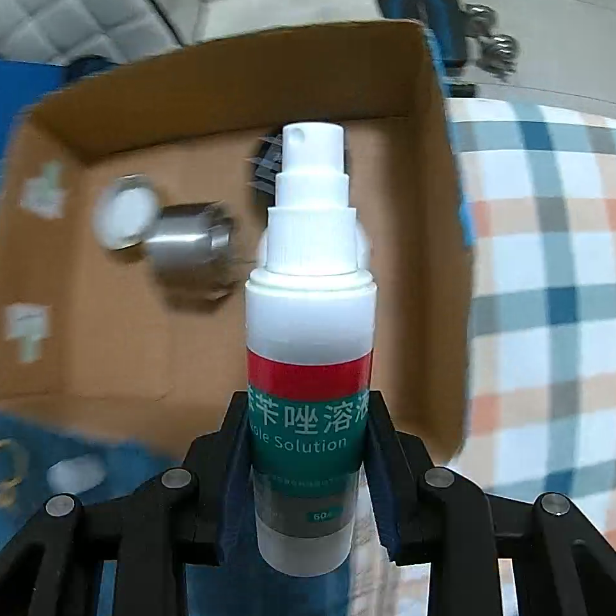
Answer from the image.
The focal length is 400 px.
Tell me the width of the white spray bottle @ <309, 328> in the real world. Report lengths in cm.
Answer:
I'd say 3.0 cm.
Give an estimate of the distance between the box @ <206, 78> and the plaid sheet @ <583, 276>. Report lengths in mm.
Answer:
roughly 315 mm
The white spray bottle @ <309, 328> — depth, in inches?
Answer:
3.3 in or so.
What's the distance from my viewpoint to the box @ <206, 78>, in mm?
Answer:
About 242 mm from the camera.
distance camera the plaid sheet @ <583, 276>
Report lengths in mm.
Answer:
Maybe 251 mm.
